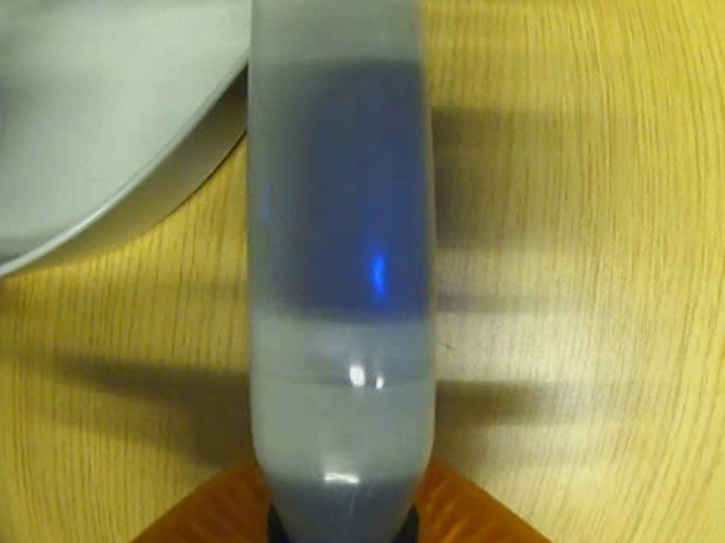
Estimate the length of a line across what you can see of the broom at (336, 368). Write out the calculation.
Real span ≈ 3.2 cm
Edges: (250, 369), (431, 367)
Apparent span = √((431 - 250)² + (369 - 367)²) = 181 px
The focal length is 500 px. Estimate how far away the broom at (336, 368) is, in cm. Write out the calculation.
Distance from the camera = focal length × real span / apparent span = 500 × 3.2 / 181 = 8.8 cm
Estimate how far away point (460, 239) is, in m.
0.142
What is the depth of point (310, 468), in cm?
8.3
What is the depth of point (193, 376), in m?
0.155
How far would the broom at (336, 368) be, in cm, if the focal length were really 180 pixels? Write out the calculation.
Distance from the camera = focal length × real span / apparent span = 180 × 3.2 / 181 = 3.2 cm
